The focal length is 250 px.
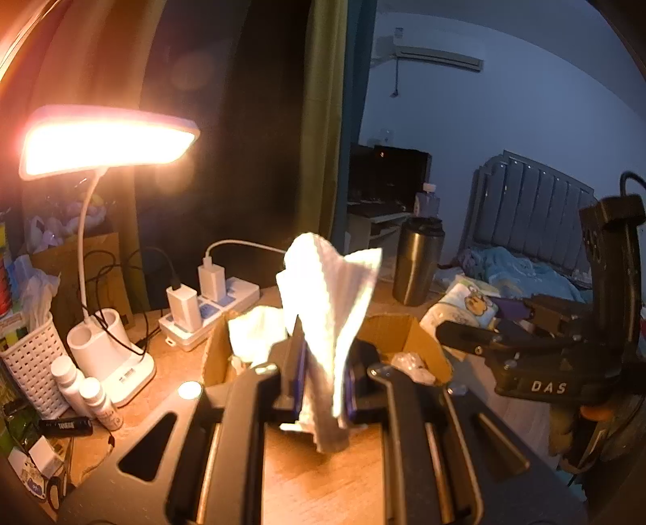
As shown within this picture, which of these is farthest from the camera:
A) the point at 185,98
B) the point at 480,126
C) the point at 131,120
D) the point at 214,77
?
the point at 480,126

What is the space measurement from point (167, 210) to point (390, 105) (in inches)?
78.29

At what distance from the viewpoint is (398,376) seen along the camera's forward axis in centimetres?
7.3

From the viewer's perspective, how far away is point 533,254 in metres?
1.593

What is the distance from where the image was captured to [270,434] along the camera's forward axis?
20.8cm

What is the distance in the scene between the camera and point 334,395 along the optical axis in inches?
3.56

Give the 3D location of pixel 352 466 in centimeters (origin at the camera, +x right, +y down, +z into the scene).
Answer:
(3.1, 20.2, 18.0)

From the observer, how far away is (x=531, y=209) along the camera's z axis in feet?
4.932

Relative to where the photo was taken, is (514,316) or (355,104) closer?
(514,316)

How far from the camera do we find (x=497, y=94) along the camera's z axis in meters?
1.337

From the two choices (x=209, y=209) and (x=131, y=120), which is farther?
(x=209, y=209)

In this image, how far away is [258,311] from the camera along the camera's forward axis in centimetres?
28.9

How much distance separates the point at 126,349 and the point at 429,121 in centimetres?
226.0

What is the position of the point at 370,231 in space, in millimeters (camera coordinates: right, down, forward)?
(253, -154, 1242)

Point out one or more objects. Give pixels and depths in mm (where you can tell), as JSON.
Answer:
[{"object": "lit desk lamp", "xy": [109, 141]}, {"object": "open cardboard box", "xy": [408, 327], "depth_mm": 325}, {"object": "white basket", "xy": [32, 364]}, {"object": "white waffle-textured cloth", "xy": [327, 291], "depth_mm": 106}]

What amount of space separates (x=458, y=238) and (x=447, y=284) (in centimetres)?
166.2

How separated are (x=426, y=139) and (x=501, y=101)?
849 millimetres

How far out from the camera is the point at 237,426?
0.165 ft
